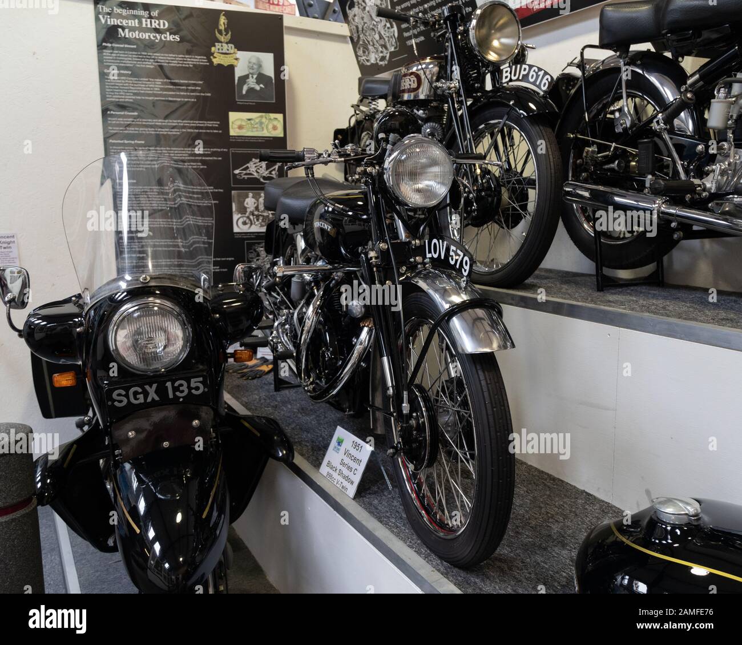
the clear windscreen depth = 2.12 m.
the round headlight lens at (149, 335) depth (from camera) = 1.96 m.
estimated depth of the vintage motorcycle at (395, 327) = 2.13 m.
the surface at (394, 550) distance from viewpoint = 2.01 m.
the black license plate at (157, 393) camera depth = 2.00 m.
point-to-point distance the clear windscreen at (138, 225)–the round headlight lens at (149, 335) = 0.32 m.
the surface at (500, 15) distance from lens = 2.63 m.
